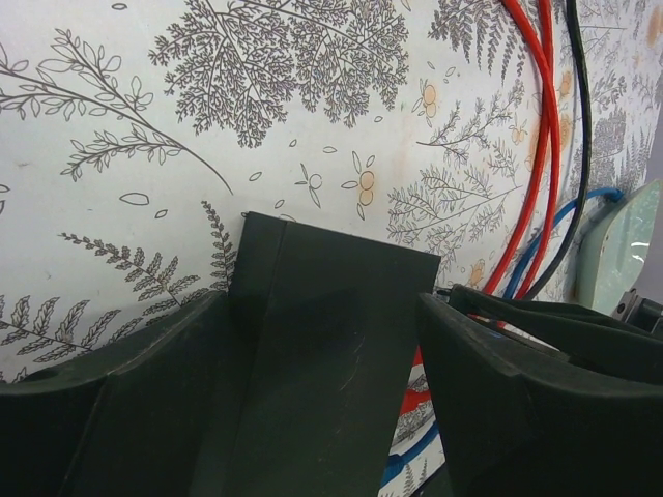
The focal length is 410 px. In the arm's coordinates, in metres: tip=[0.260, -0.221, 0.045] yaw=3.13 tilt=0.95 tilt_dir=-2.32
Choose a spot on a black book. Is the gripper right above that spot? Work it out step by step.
Black book: at (332, 353)
Spot straight below the gripper: (319, 301)
Error right in the picture ≈ 0.007 m
Error up in the picture ≈ -0.024 m
Picture right, in the arm's axes = (cos(yaw), sin(yaw)) = (cos(3.13), sin(3.13)) = (-1.000, 0.012)
Picture up, in the arm's axes = (-sin(yaw), cos(yaw)) = (-0.012, -1.000)
Move = error right × picture right + error up × picture up = 0.007 × (-1.000, 0.012) + (-0.024) × (-0.012, -1.000) = (-0.007, 0.024) m
Goal = tip + move = (0.260, -0.221) + (-0.007, 0.024) = (0.253, -0.197) m
Distance to move = √((-0.007)² + 0.024²) = 0.025 m
Lined up (within 0.02 m)? 0.025 ≥ 0.02, so no
